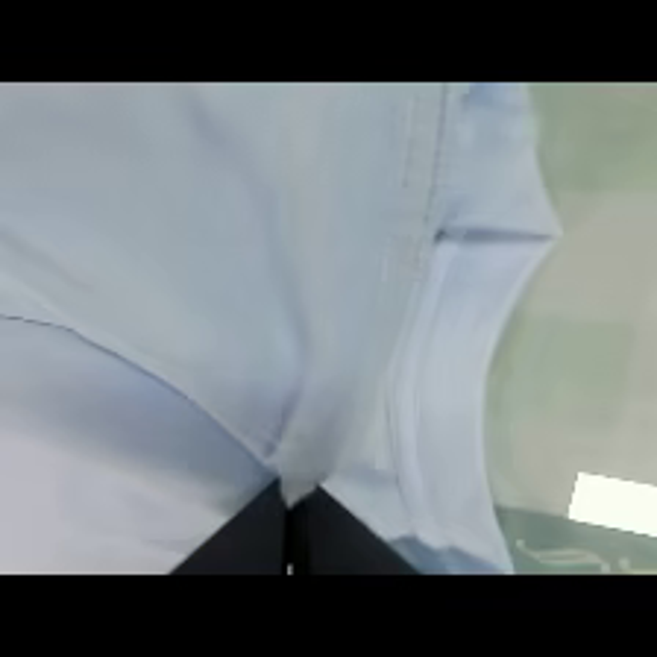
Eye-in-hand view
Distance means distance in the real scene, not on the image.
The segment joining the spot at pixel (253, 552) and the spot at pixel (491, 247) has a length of 126 millimeters.
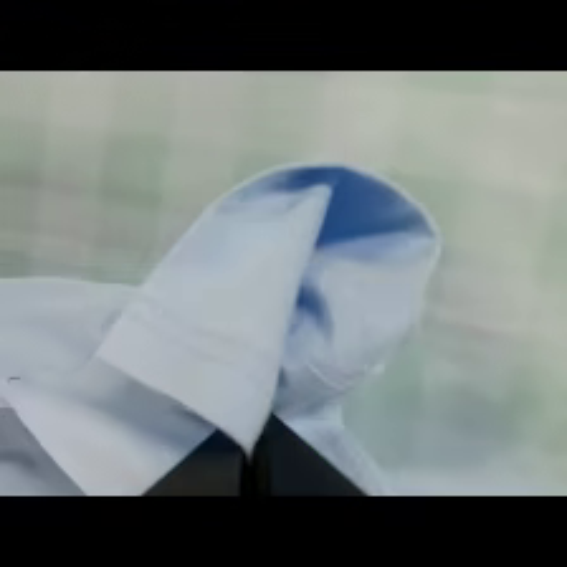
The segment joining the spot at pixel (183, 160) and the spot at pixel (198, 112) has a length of 28 millimeters.
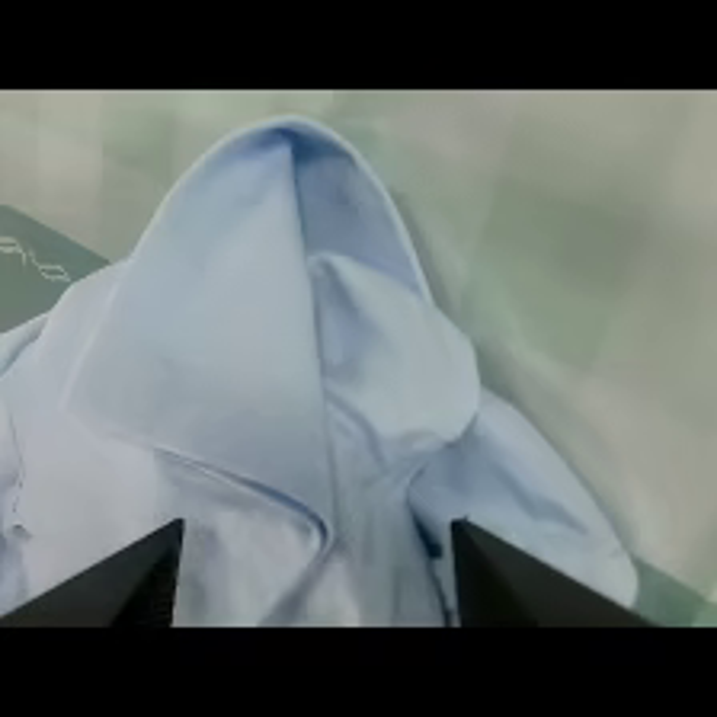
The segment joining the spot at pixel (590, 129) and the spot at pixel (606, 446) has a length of 78 millimeters.
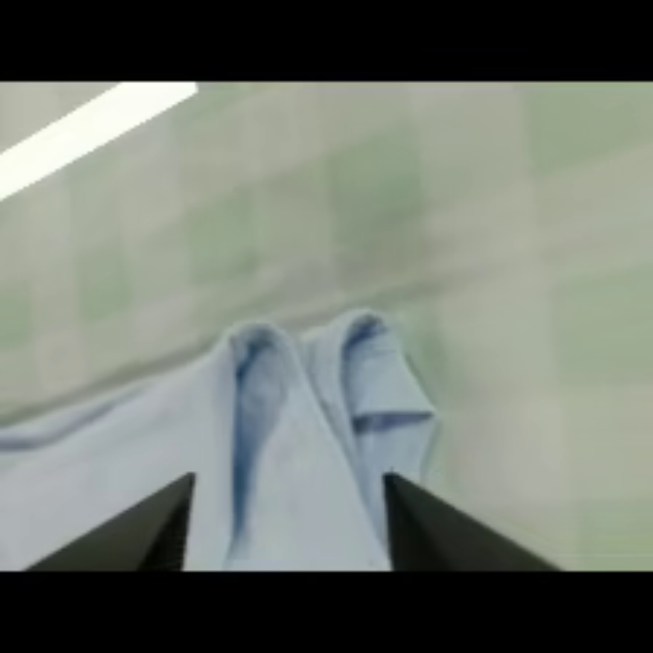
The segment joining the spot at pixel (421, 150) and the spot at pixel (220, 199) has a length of 99 millimeters.
